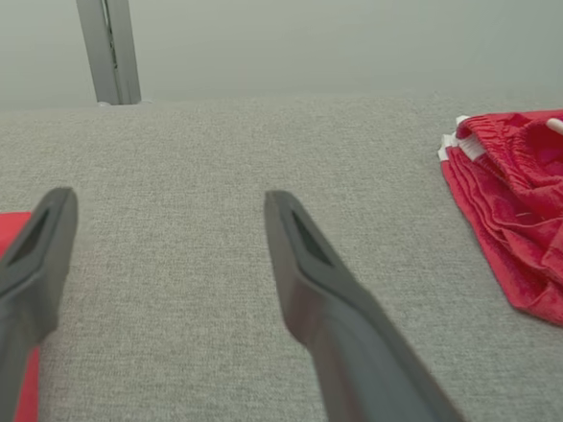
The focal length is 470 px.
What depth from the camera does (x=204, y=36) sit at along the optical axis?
692 millimetres

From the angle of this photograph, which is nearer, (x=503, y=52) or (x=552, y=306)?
(x=552, y=306)

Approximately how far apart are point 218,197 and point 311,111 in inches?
6.16

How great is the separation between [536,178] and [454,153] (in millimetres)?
63

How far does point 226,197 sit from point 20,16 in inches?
21.49

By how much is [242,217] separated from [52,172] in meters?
0.148

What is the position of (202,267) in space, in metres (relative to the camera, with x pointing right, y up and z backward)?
(-0.041, -0.031, -0.257)

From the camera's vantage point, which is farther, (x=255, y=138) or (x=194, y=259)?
(x=255, y=138)

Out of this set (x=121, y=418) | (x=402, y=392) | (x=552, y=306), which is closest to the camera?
(x=402, y=392)

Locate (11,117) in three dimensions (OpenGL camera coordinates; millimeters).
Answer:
(-259, 89, -411)

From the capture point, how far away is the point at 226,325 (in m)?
0.231

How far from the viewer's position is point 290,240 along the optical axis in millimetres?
94

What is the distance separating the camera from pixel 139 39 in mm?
678

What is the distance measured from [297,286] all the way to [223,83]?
692 millimetres

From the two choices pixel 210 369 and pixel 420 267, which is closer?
pixel 210 369

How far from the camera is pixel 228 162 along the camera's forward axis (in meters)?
0.340

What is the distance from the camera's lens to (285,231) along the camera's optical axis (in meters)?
0.097

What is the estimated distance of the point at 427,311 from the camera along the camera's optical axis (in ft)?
0.818

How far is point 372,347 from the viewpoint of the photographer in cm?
7.6

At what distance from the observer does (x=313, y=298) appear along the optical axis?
85 millimetres

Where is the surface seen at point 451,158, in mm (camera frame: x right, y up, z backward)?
(109, 36, -348)

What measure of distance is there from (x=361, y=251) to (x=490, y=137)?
0.114 meters

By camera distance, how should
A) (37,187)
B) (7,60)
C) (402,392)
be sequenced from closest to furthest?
(402,392)
(37,187)
(7,60)
